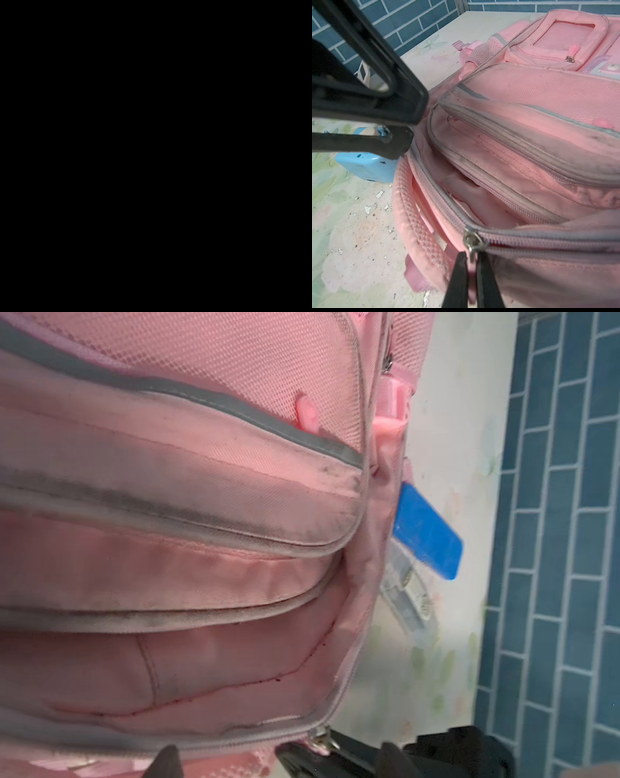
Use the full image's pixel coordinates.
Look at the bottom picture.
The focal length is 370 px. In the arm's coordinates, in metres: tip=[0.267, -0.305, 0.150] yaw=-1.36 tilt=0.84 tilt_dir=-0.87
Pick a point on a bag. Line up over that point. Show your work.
Bag: at (103, 354)
Where the gripper would land: (155, 684)
Gap right in the picture: about -0.006 m
Gap up in the picture: about 0.110 m
Picture right, in the arm's axes = (cos(yaw), sin(yaw)) = (cos(-1.36), sin(-1.36)) = (0.209, -0.978)
Picture up, in the arm's axes = (-sin(yaw), cos(yaw)) = (0.978, 0.209)
Move = gap right * picture right + gap up * picture up = -0.006 * (0.209, -0.978) + 0.110 * (0.978, 0.209) = (0.106, 0.029) m
New position = tip + move = (0.267, -0.305) + (0.106, 0.029) = (0.373, -0.276) m
Distance to move = sqrt(0.106^2 + 0.029^2) = 0.110 m
Lined up to begin with (within 0.02 m)? 0.110 >= 0.02, so no
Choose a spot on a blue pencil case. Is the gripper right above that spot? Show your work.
Blue pencil case: at (429, 527)
Where the gripper would land: (155, 684)
Gap right in the picture: about 0.342 m
Gap up in the picture: about 0.036 m
Picture right, in the arm's axes = (cos(yaw), sin(yaw)) = (cos(-1.36), sin(-1.36)) = (0.209, -0.978)
Picture up, in the arm's axes = (-sin(yaw), cos(yaw)) = (0.978, 0.209)
Move = gap right * picture right + gap up * picture up = 0.342 * (0.209, -0.978) + 0.036 * (0.978, 0.209) = (0.107, -0.327) m
New position = tip + move = (0.267, -0.305) + (0.107, -0.327) = (0.374, -0.632) m
Distance to move = sqrt(0.107^2 + (-0.327)^2) = 0.344 m
Lined up (within 0.02 m)? 0.344 >= 0.02, so no
